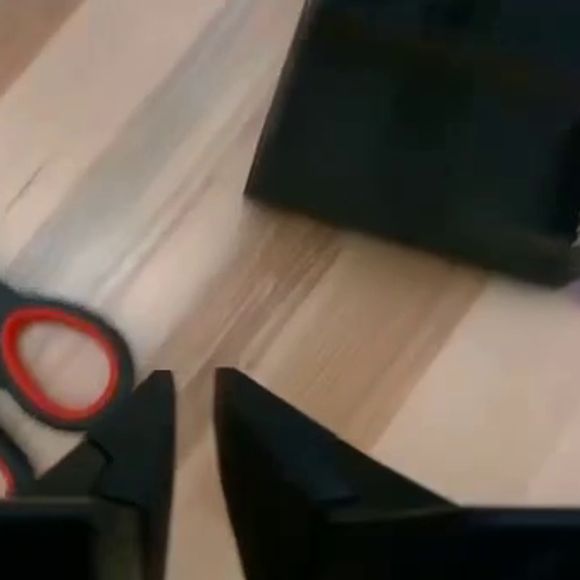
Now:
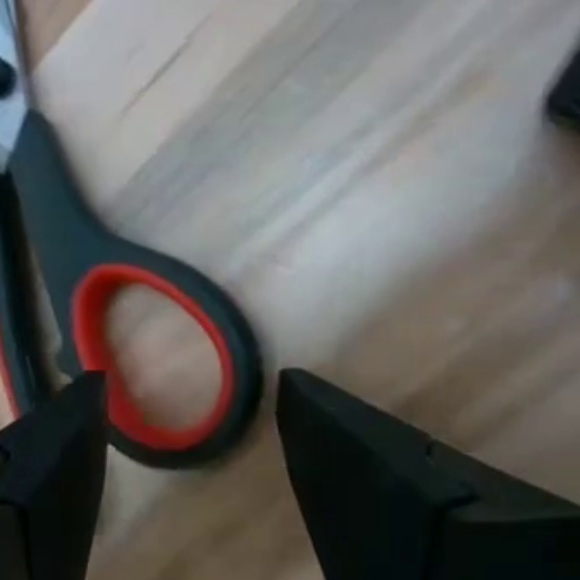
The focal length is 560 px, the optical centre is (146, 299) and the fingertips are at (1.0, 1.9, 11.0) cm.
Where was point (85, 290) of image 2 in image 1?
[7, 330]
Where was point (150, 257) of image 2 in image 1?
[46, 303]
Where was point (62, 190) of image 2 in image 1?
out of view
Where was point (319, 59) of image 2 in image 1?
[131, 168]
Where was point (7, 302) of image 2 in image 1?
out of view
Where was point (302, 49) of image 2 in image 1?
[117, 167]
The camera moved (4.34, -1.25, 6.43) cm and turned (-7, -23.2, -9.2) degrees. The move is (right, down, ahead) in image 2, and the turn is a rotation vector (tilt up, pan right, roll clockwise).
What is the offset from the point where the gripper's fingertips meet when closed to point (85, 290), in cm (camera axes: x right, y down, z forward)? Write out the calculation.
Match in image 1: (7, 330)
Lens distortion: small
Without the rotation = (7, 330) rotated by (7, 23.2, 9.2) degrees = (239, 257)
Disparity in x = 239 - 85 = 154 px
Pixels from centre = 239 - 146 = 93 px
Depth = (focal length * move right - pixels from centre * move ahead) / disparity = (560 * 4.34 - 93 * 6.43) / 154 = (2430.4 - 597.99) / 154 = 1832.41 / 154 = 11.9 cm
Right of the camera = (x - centre x) * depth / focal length = (85 - 146) * 11.9 / 560 = -1.3 cm
Down from the camera = (y - centre y) * depth / focal length = (290 - 299) * 11.9 / 560 = -0.2 cm
Offset = (right, down, depth) - fingertips = (-1.3, -0.2, 11.9) - (1.0, 1.9, 11.0) = (-2.3, -2.1, 0.9) cm
Between the fingers? no
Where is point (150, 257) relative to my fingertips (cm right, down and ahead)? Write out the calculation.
Match in image 1: (46, 303)
Lens distortion: small
Without the rotation = (46, 303) rotated by (7, 23.2, 9.2) degrees = (282, 236)
Disparity in x = 282 - 150 = 132 px
Pixels from centre = 282 - 146 = 136 px
Depth = (focal length * move right - pixels from centre * move ahead) / disparity = (560 * 4.34 - 136 * 6.43) / 132 = (2430.4 - 874.48) / 132 = 1555.92 / 132 = 11.8 cm
Right of the camera = (x - centre x) * depth / focal length = (150 - 146) * 11.8 / 560 = 0.1 cm
Down from the camera = (y - centre y) * depth / focal length = (257 - 299) * 11.8 / 560 = -0.9 cm
Offset = (right, down, depth) - fingertips = (0.1, -0.9, 11.8) - (1.0, 1.9, 11.0) = (-0.9, -2.8, 0.8) cm
Between the fingers? no
